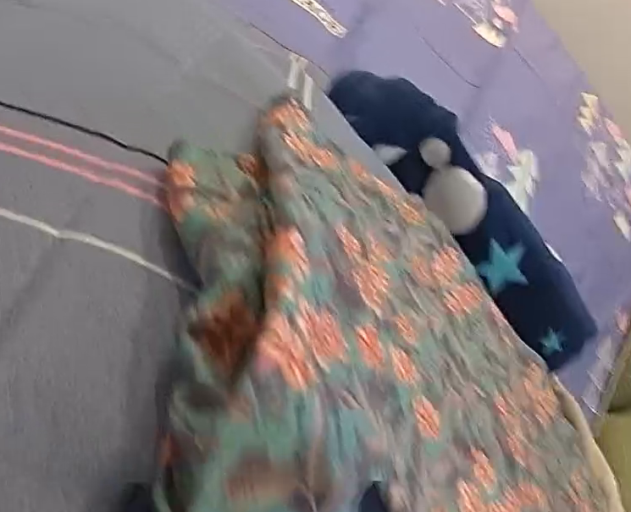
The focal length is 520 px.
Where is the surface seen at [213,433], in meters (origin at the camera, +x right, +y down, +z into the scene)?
(-0.023, 0.040, 0.112)

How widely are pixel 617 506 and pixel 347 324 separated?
434 mm

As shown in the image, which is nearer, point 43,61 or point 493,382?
point 43,61

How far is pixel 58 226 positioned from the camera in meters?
0.16

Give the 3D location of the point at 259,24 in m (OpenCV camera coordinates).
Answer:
(-0.062, -0.297, 0.616)

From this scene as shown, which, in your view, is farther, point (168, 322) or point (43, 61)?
point (43, 61)

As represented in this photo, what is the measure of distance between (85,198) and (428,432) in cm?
15.7

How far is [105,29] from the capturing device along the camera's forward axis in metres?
0.29

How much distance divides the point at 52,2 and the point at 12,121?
15.4 centimetres

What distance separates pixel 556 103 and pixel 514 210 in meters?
0.77

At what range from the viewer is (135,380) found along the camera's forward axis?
0.13m

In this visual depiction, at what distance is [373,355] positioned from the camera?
185 millimetres

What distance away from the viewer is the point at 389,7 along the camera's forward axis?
2.789 ft

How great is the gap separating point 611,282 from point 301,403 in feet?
4.12

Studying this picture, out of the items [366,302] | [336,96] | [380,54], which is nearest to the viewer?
[366,302]

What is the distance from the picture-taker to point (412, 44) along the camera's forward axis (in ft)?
2.78

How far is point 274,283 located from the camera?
0.492ft

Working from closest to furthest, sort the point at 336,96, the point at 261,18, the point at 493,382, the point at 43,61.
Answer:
the point at 43,61 < the point at 493,382 < the point at 336,96 < the point at 261,18

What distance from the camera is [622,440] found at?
1.21 m

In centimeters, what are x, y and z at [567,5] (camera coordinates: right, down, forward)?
(64.2, -66.6, 111.0)

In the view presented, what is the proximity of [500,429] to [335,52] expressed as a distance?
0.58 metres

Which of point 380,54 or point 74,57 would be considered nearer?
point 74,57

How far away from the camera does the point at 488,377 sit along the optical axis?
0.28m
